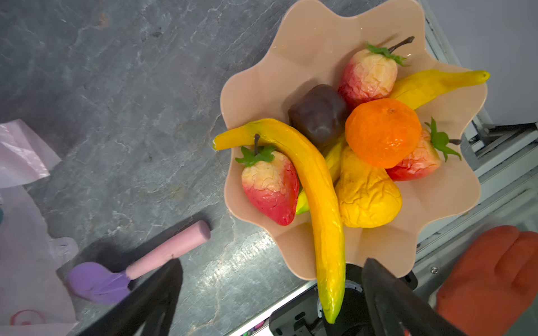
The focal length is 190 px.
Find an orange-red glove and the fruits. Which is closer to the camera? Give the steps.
Orange-red glove: at (488, 276), depth ≈ 23.1 cm
Fruits: at (381, 133), depth ≈ 15.8 cm
Compare the depths: 15.8 < 23.1
Closer: fruits
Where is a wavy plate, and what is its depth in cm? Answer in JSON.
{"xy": [291, 58], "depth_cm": 19.6}
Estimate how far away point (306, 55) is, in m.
0.20
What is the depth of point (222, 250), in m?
0.26
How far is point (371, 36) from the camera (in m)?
0.18
